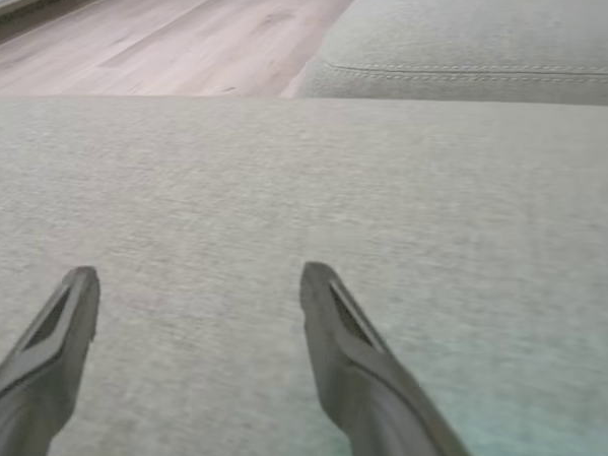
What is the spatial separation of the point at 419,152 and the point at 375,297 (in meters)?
0.085

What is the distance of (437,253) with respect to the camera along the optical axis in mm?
142

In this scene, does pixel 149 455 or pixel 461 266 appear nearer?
pixel 149 455

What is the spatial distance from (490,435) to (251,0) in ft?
7.361

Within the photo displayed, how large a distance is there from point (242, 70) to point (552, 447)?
4.676 ft

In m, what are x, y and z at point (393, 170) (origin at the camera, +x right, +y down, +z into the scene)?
(0.030, -0.020, 0.184)

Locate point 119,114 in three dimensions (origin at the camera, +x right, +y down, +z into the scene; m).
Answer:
(-0.100, -0.063, 0.262)

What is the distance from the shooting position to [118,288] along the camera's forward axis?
0.133 meters

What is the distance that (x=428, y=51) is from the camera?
1.338 feet

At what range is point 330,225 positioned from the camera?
153 millimetres

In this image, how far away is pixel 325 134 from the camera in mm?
219

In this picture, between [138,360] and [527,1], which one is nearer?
[138,360]

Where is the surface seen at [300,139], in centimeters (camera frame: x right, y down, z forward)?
(-0.2, -3.7, 21.5)

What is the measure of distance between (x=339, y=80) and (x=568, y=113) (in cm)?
22.5

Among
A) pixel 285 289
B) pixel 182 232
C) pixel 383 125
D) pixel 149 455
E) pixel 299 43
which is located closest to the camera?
pixel 149 455

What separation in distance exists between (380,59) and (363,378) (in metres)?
0.374

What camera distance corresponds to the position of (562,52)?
38.3 cm

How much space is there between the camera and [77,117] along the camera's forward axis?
265 mm

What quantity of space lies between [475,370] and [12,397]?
8.8 centimetres

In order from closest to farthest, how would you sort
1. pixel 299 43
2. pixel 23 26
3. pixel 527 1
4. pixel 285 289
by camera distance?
pixel 285 289, pixel 527 1, pixel 299 43, pixel 23 26

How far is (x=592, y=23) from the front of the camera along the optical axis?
15.45 inches

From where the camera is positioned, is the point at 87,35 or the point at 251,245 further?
the point at 87,35

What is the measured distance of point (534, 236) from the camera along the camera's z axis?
0.147 m
